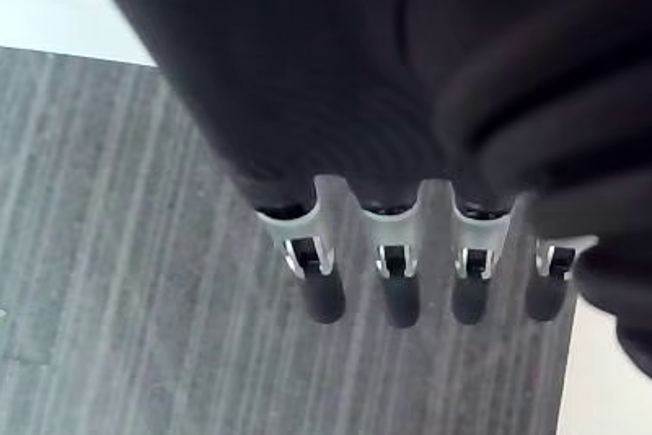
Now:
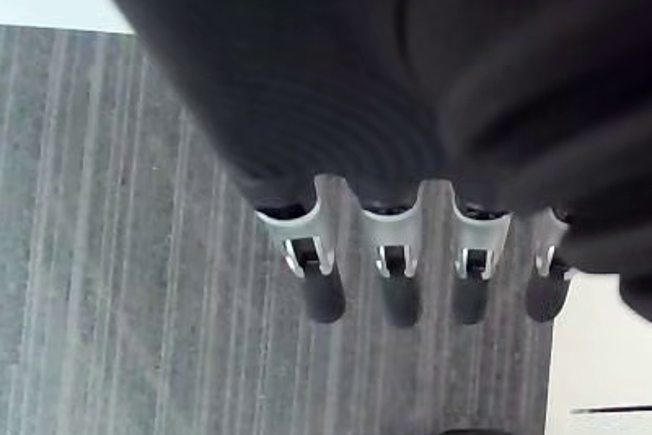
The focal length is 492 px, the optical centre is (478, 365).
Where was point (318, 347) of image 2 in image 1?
[334, 371]
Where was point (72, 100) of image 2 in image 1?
[133, 127]
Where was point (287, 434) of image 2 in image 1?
out of view
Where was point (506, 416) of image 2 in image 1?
out of view
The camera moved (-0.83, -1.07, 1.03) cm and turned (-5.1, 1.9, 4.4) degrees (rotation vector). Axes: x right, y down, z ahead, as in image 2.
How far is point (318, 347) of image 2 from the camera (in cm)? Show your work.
Same point in image 1: (334, 371)
Lens distortion: small
Corrected for the turn = (334, 371) rotated by (5.1, -1.9, -4.4) degrees = (315, 339)
Shift in y = 339 - 347 = -8 px, too small to triangulate
Estimated depth ≈ 56.3 cm
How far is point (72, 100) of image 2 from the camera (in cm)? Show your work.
Same point in image 1: (133, 127)
Lens distortion: small
Corrected for the turn = (133, 127) rotated by (5.1, -1.9, -4.4) degrees = (70, 94)
Shift in y = 94 - 100 = -6 px, too small to triangulate
Estimated depth ≈ 53.9 cm
